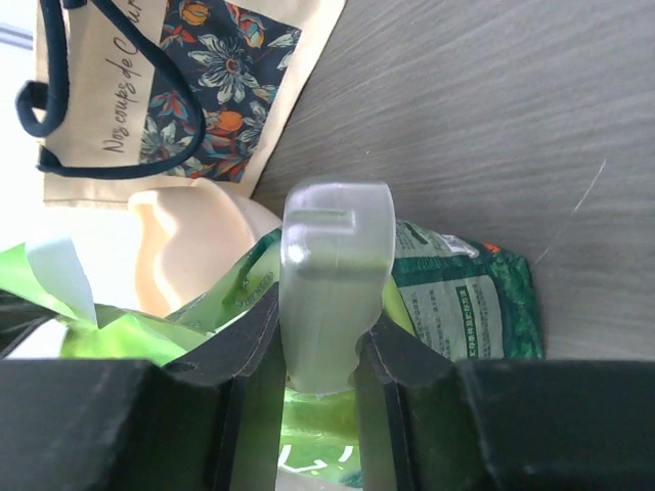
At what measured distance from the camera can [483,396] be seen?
3.3 centimetres

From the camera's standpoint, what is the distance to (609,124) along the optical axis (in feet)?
0.666

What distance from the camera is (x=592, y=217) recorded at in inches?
8.20

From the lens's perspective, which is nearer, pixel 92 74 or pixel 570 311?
pixel 570 311

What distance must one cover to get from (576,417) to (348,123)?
0.383 meters

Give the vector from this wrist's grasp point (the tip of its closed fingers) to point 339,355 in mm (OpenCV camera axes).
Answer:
(6, 12, -40)

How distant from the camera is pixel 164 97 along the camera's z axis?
443 mm

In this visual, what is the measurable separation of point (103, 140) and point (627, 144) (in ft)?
1.589

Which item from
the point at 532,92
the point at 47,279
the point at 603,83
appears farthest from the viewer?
the point at 532,92

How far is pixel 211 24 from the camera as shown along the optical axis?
0.402 meters

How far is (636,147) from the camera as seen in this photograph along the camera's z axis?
193mm

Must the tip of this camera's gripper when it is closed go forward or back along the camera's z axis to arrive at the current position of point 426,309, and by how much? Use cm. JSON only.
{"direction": "forward", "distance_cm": 3.7}

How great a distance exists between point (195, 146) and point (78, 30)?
0.472 ft

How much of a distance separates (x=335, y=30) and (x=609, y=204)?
0.327 m

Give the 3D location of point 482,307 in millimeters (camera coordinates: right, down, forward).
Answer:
(78, 32, 204)

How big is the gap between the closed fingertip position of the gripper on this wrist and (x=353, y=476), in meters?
0.082

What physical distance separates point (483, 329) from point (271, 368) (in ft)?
0.467

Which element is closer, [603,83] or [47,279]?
[47,279]

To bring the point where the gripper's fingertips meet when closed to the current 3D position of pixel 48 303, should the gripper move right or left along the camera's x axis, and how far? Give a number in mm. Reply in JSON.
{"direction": "left", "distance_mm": 113}

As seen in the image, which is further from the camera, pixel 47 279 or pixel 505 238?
pixel 505 238

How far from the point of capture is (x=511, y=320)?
21.2cm

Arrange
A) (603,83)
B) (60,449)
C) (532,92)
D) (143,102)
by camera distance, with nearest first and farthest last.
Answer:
(60,449)
(603,83)
(532,92)
(143,102)

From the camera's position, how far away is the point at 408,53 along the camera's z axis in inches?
12.84

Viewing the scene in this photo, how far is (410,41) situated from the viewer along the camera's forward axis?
12.78 inches

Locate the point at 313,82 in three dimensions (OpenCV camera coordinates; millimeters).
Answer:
(-17, -183, 448)

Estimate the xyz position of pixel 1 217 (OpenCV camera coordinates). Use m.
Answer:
(-0.662, -0.056, 0.801)

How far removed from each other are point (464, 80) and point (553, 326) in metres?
0.174
